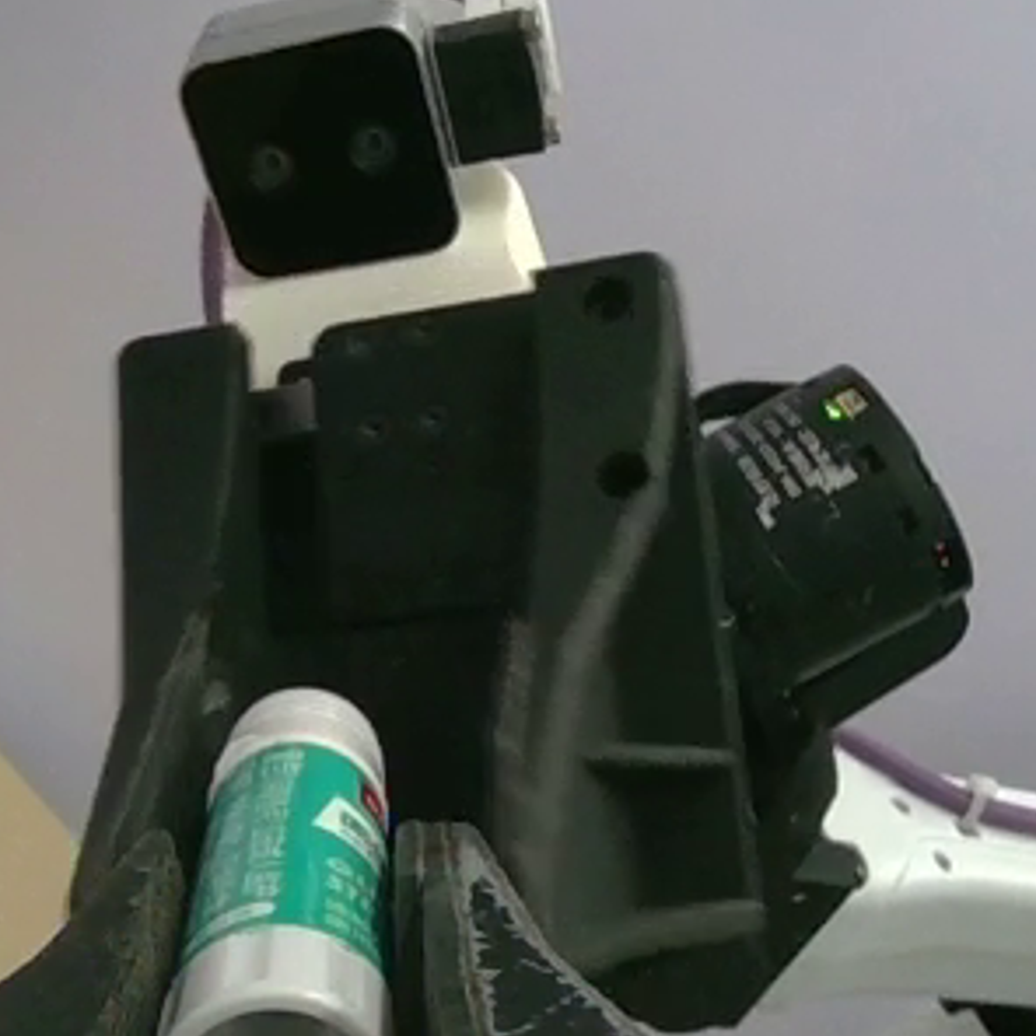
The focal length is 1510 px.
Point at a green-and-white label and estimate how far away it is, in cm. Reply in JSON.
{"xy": [299, 813], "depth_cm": 13.5}
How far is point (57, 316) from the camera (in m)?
0.76
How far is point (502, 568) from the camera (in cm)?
23.4
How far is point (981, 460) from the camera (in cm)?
73.7
